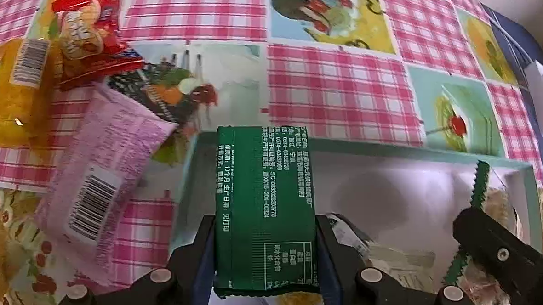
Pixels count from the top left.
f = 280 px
Q1. Were this image turned on its side clockwise, would the green snack packet @ [264, 203] be shown below or above the pink packet @ [103, 175]?
A1. Below

Q2. Between the claim that the green snack packet @ [264, 203] is further left than the pink packet @ [103, 175] and the claim that the pink packet @ [103, 175] is further left than the green snack packet @ [264, 203], which is correct, the second claim or the first claim?
A2. The second claim

Q3. Which is safer from a crop that removes the top part of the photo, the pink packet @ [103, 175] or the red packet @ [94, 28]?
A3. The pink packet

Q4. If y increases upward from the bottom of the image, is the y of the red packet @ [94, 28] minus the y of the green snack packet @ [264, 203] negative or positive?
A4. Positive

